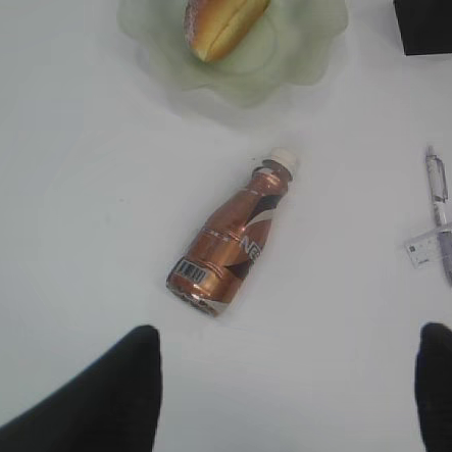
The in-plane displacement between the gripper axis and the bread at x=216, y=24 amounts to 6.5 cm left and 8.1 cm up.
